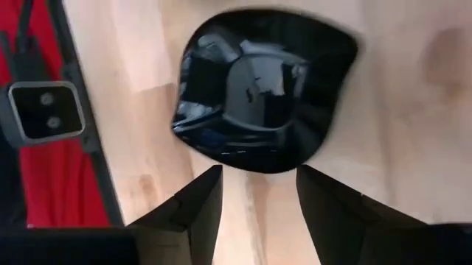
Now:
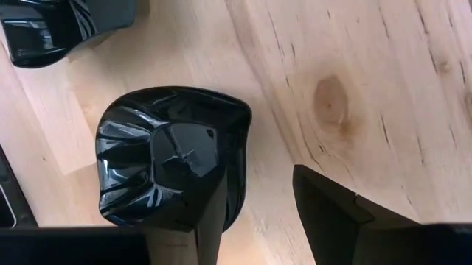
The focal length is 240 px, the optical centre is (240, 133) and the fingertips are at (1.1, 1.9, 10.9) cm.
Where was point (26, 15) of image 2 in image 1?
out of view
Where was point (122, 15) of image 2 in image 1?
out of view
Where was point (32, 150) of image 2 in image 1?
[106, 64]
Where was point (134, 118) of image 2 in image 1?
[224, 40]
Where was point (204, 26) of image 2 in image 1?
out of view
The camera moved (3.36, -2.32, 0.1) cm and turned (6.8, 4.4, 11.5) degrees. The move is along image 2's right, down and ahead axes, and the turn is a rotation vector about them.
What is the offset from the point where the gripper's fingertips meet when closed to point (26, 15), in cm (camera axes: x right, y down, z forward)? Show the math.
Same point in image 1: out of view, so can't triangulate
Depth by eye ~ 11.7 cm
Right of the camera ~ -10.6 cm
Down from the camera ~ -5.8 cm
Offset = (right, down, depth) - fingertips = (-10.6, -5.8, 11.7) - (1.1, 1.9, 10.9) = (-11.7, -7.7, 0.8) cm
If I closed now, would that point be between the fingertips? no
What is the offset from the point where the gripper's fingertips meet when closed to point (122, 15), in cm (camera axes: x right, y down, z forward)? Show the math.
Same point in image 1: out of view, so can't triangulate
Depth by eye ~ 11.1 cm
Right of the camera = (x - centre x) * depth / focal length = (122 - 240) * 11.1 / 240 = -5.5 cm
Down from the camera = (y - centre y) * depth / focal length = (15 - 133) * 11.1 / 240 = -5.5 cm
Offset = (right, down, depth) - fingertips = (-5.5, -5.5, 11.1) - (1.1, 1.9, 10.9) = (-6.6, -7.4, 0.2) cm
If I closed now, would that point be between the fingertips? no
